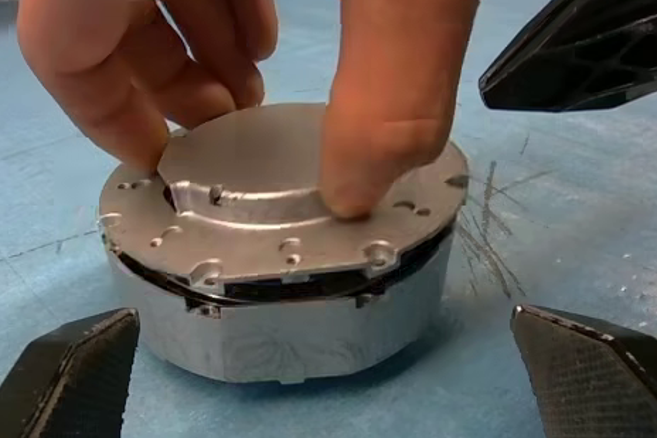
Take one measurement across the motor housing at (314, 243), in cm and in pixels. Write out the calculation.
Real size ≈ 8.1 cm
Endpoints: (104, 243), (452, 243)
Size in pixels = 452 − 104 = 348 px
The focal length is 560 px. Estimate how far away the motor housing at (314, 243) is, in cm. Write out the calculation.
Distance = focal length × real size / size in pixels = 560 × 8.1 / 348 = 13.0 cm
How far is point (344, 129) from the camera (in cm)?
9.6
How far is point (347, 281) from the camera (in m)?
0.12
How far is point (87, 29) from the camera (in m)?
0.11
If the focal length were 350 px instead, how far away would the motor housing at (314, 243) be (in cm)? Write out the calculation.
Distance = focal length × real size / size in pixels = 350 × 8.1 / 348 = 8.1 cm
